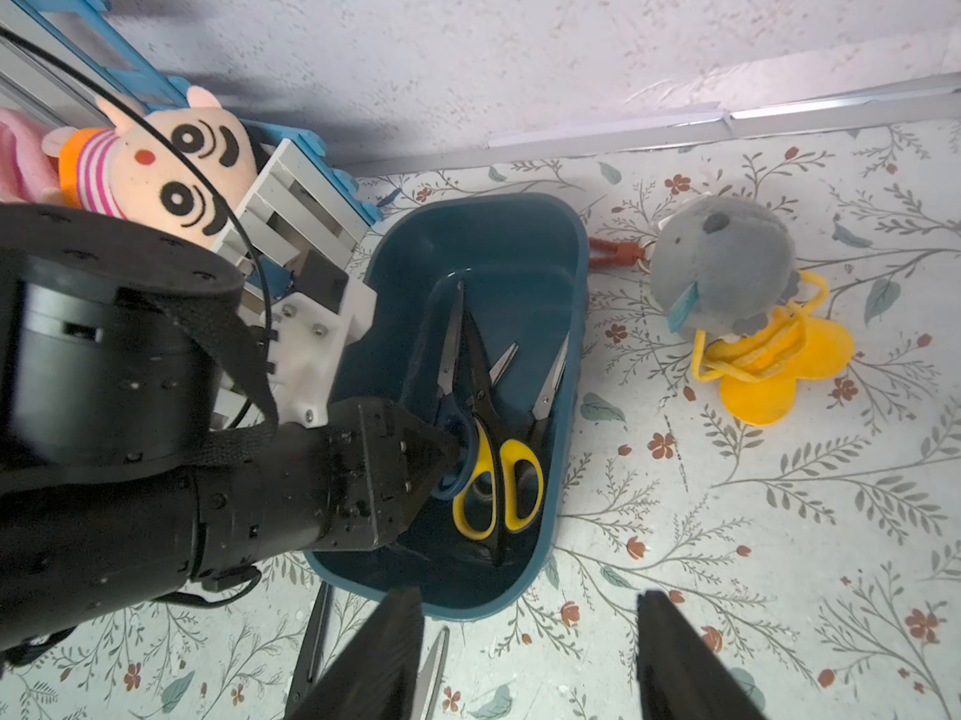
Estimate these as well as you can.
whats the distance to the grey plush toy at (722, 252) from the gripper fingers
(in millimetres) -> 200
